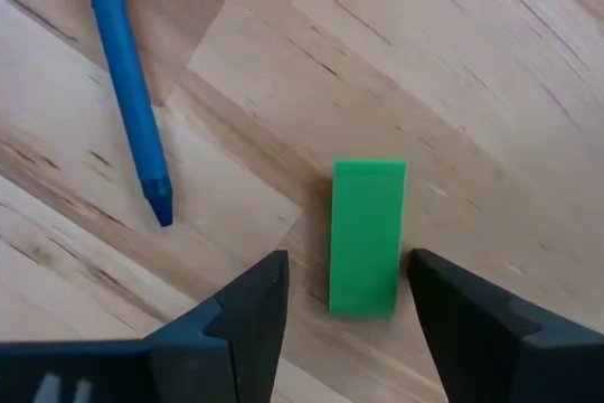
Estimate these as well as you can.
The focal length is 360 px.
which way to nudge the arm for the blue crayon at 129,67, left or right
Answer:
Left!
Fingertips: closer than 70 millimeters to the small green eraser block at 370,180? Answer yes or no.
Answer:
Yes.
